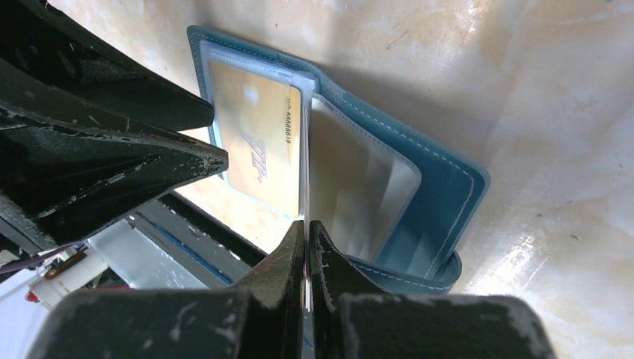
Estimate, in the real 3D scene, the distance from the spot at pixel 340,68 to the spot at pixel 45,279. Measure in inches. Roughly is fine. Approximately 41 inches.
Is the spot at pixel 365,129 less than 10 inches away from where the picture was taken? (yes/no) Yes.
Compared to the spot at pixel 283,290, how much farther from the lens is the spot at pixel 340,68, in inches? Roughly is fine. Approximately 2 inches.
The spot at pixel 45,279 — depth, in inches? Roughly is fine. Approximately 32 inches.
Could you figure out which of the spot at pixel 594,193 and the spot at pixel 68,183 is farther away? The spot at pixel 68,183.
